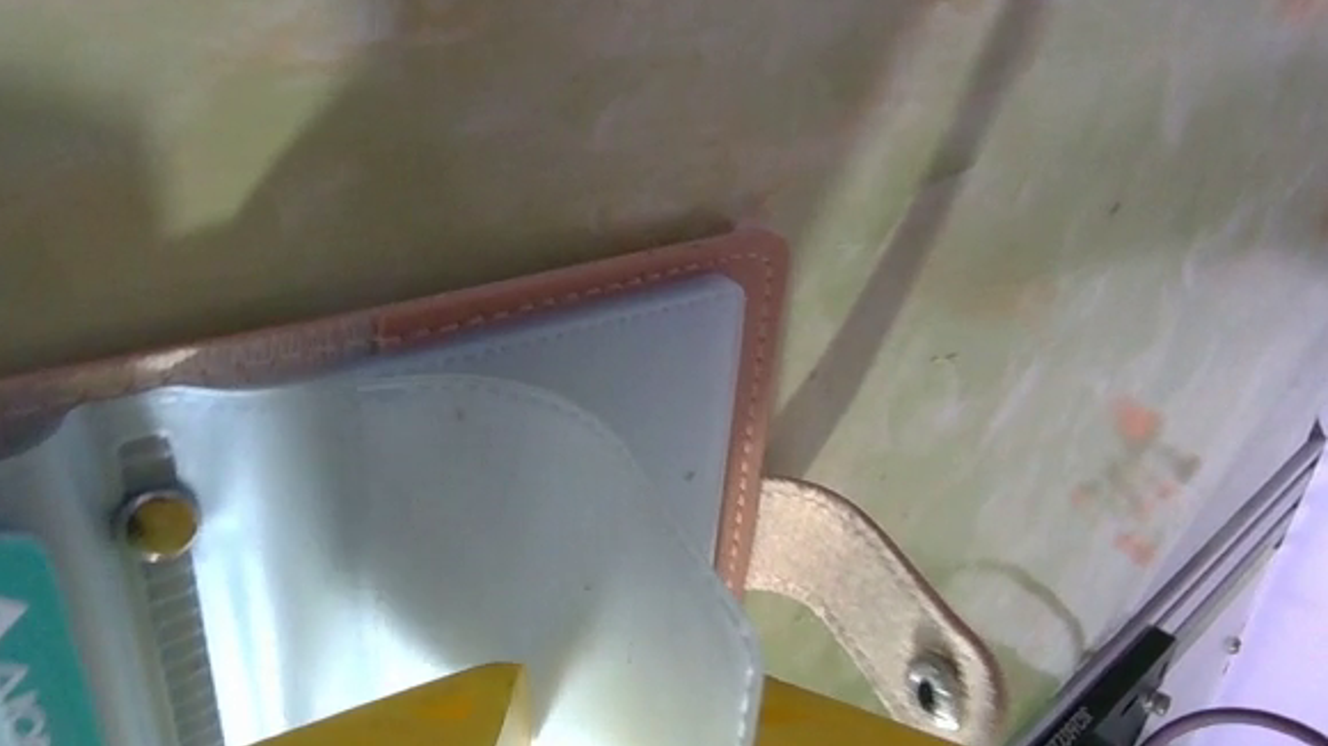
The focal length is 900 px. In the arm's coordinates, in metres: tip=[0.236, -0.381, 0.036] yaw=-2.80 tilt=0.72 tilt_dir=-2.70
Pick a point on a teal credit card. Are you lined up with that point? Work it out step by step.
Teal credit card: pixel (12, 612)
Where the gripper would land if it went straight down: (579, 629)
Error right in the picture ≈ -0.047 m
Error up in the picture ≈ 0.023 m
Picture right, in the arm's axes = (cos(yaw), sin(yaw)) = (cos(-2.80), sin(-2.80)) = (-0.942, -0.335)
Picture up, in the arm's axes = (-sin(yaw), cos(yaw)) = (0.335, -0.942)
Move = error right × picture right + error up × picture up = -0.047 × (-0.942, -0.335) + 0.023 × (0.335, -0.942) = (0.052, -0.006) m
Goal = tip + move = (0.236, -0.381) + (0.052, -0.006) = (0.288, -0.387) m
Distance to move = √(0.052² + (-0.006)²) = 0.052 m
Lined up (within 0.02 m)? 0.052 ≥ 0.02, so no
